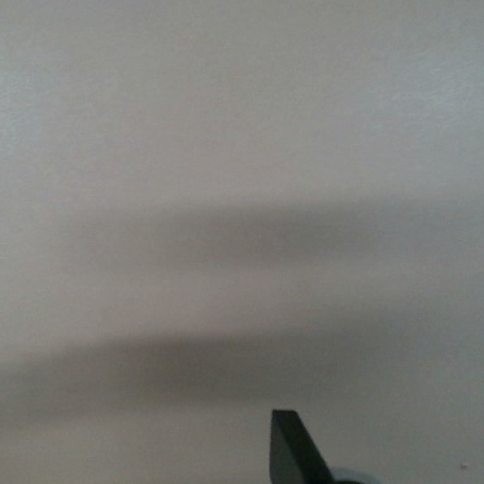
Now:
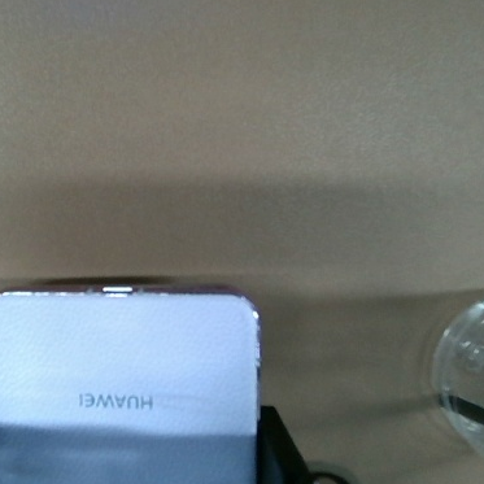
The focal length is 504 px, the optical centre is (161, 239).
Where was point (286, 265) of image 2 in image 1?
out of view
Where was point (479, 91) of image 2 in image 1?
out of view
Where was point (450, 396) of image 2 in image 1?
out of view
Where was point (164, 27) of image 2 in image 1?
out of view
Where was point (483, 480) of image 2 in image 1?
out of view
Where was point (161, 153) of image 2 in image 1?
out of view
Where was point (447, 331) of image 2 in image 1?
out of view
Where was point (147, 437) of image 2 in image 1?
out of view
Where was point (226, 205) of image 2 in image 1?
out of view
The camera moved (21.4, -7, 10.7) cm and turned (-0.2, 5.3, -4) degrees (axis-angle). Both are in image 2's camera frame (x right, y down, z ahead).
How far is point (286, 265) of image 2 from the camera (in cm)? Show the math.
In image 1: out of view, so can't triangulate
Estimated depth ≈ 17.6 cm
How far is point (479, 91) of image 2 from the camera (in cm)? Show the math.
In image 1: out of view, so can't triangulate
Estimated depth ≈ 17.6 cm
